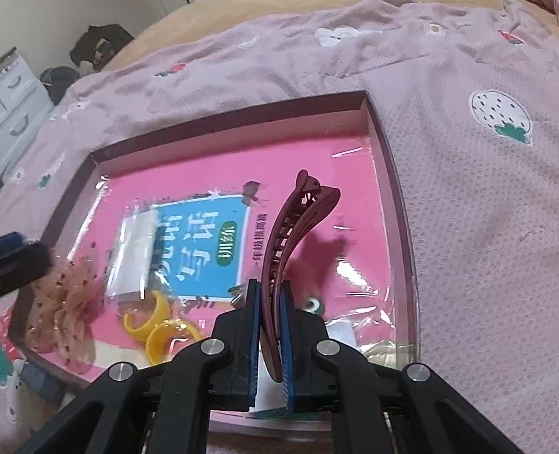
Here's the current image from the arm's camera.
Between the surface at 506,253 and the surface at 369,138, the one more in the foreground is the surface at 506,253.
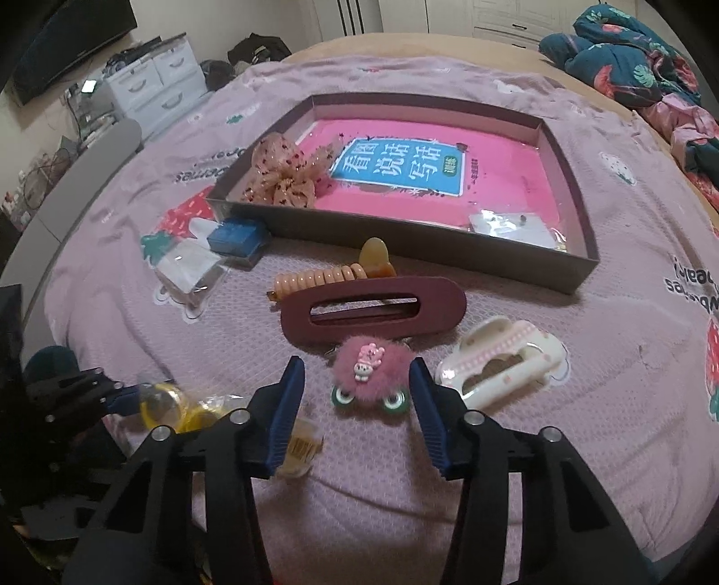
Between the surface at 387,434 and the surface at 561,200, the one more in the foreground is the surface at 387,434.
